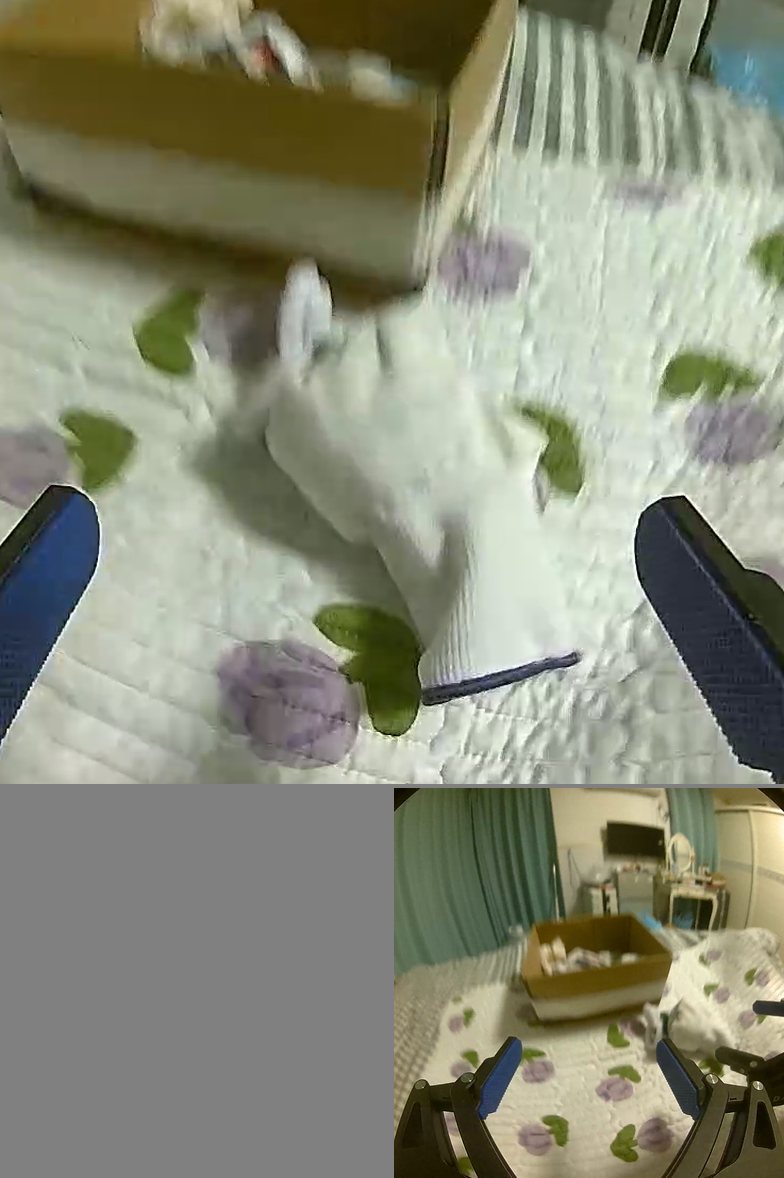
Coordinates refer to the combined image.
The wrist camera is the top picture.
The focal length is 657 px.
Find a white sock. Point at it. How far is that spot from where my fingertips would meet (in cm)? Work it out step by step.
Where the fingertips would meet: pixel (371, 486), depth ≈ 12.9 cm
White sock: pixel (435, 508), depth ≈ 18.5 cm
Ahead = object depth - fingertip depth = 18.5 - 12.9 = 5.6 cm
Right of the fingertips ≈ 1.9 cm
Down from the fingertips ≈ 2.3 cm
Distance = √(ahead² + right² + down²) = √(5.6² + 1.9² + 2.3²) = 6.3 cm
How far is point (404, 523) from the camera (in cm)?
18.5
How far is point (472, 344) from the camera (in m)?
0.28
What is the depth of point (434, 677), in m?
0.16
